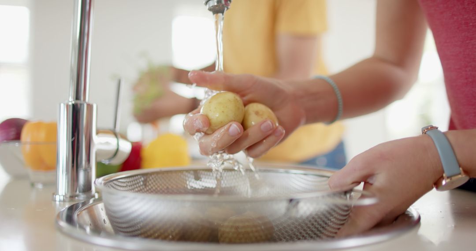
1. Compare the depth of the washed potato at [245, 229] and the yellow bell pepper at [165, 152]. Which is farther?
The yellow bell pepper, I'd say.
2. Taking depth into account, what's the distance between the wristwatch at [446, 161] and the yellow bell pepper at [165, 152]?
59.8 cm or so.
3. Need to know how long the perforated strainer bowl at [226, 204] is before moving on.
I'd guess 25.1 cm.
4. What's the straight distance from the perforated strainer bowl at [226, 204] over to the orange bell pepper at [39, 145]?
Straight line: 44.8 cm.
